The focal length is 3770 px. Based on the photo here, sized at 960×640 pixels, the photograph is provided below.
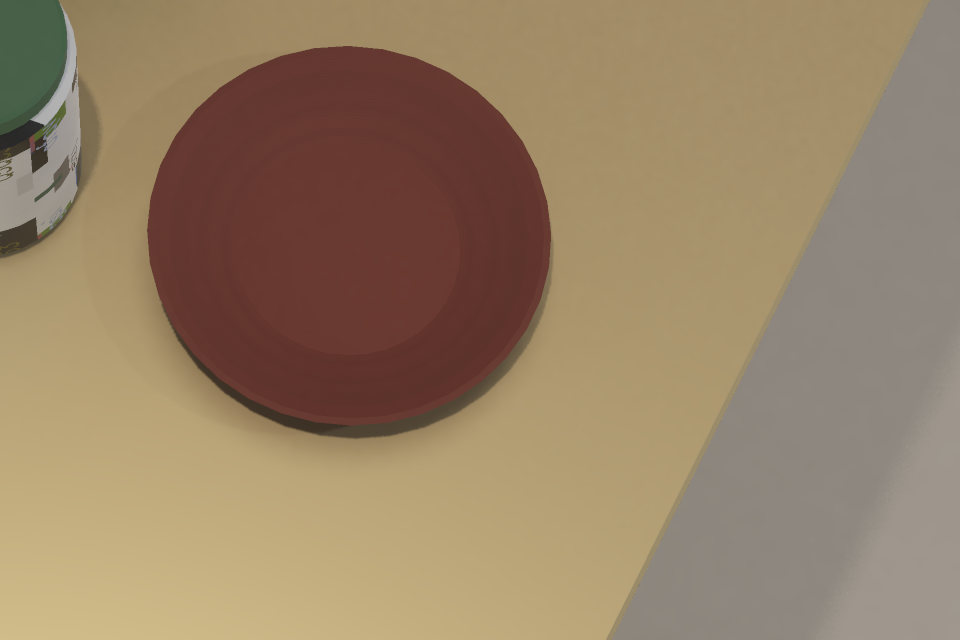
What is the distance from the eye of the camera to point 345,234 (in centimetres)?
155.8

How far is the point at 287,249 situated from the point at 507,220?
3.60 inches

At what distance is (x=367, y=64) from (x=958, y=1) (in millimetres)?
1147

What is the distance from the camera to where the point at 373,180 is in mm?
1567

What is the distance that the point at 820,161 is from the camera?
5.219 feet

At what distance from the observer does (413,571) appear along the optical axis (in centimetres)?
151.8

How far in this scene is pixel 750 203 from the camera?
1.582 meters

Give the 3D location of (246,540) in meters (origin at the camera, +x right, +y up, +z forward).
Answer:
(-0.094, -0.089, 1.517)

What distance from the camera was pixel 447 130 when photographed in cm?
156.7

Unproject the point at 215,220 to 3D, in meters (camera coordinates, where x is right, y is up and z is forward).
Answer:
(-0.109, 0.041, 1.551)

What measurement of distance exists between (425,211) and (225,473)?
0.458ft

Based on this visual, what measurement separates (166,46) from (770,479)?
3.318ft

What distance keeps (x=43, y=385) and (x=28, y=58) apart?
0.535 feet

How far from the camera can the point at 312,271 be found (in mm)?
1552

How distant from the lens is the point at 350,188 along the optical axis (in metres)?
1.565

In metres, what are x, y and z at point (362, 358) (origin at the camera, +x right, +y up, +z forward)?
(-0.048, -0.016, 1.540)

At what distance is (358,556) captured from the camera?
1518 mm

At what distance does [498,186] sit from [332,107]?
0.077 meters
